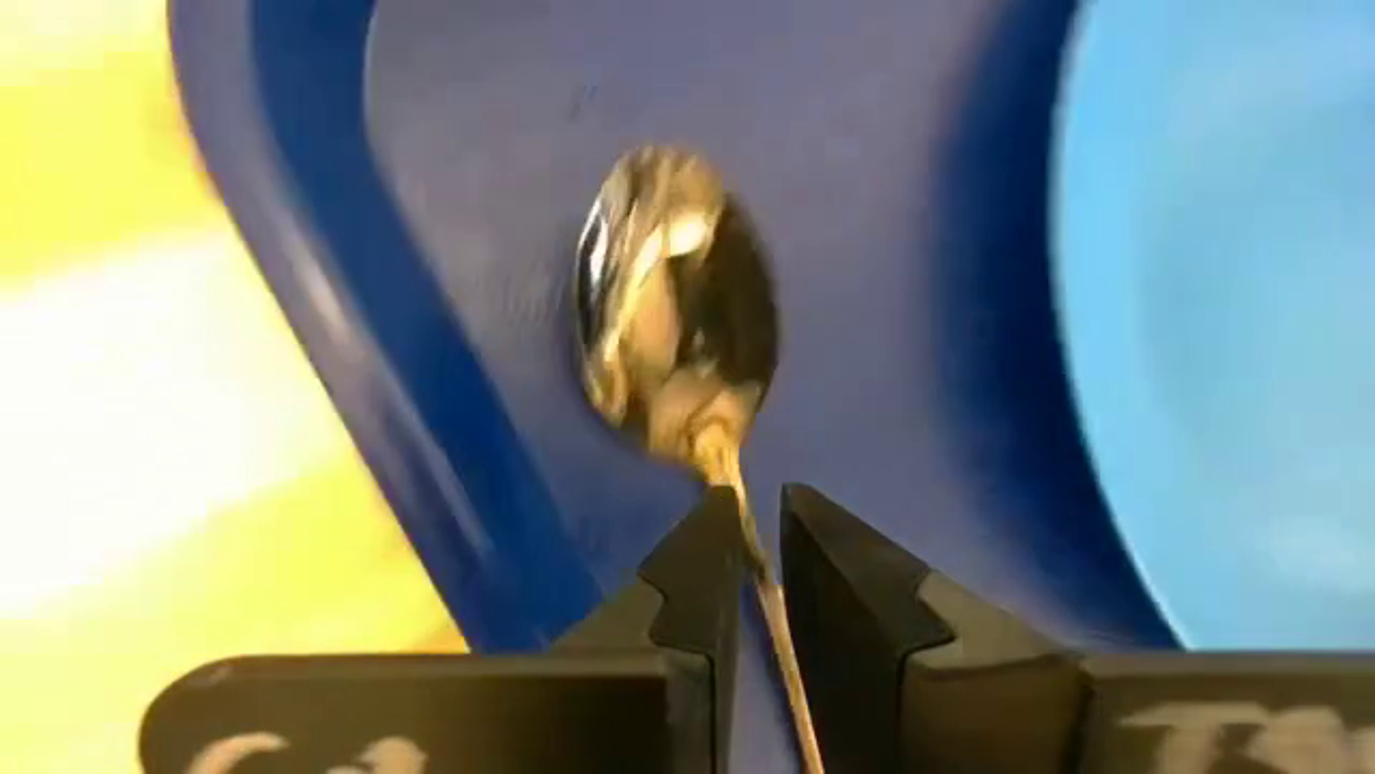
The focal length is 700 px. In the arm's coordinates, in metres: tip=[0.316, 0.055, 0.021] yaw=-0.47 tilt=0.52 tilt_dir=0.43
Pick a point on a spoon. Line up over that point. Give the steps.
Spoon: pixel (671, 302)
Where the gripper would land: (688, 496)
Error right in the picture ≈ -0.009 m
Error up in the picture ≈ 0.036 m
Picture right, in the arm's axes = (cos(yaw), sin(yaw)) = (cos(-0.47), sin(-0.47)) = (0.892, -0.453)
Picture up, in the arm's axes = (-sin(yaw), cos(yaw)) = (0.453, 0.892)
Move = error right × picture right + error up × picture up = -0.009 × (0.892, -0.453) + 0.036 × (0.453, 0.892) = (0.008, 0.036) m
Goal = tip + move = (0.316, 0.055) + (0.008, 0.036) = (0.324, 0.091) m
Length of the move = √(0.008² + 0.036²) = 0.037 m
Lined up before the move (within 0.02 m)? 0.037 ≥ 0.02, so no
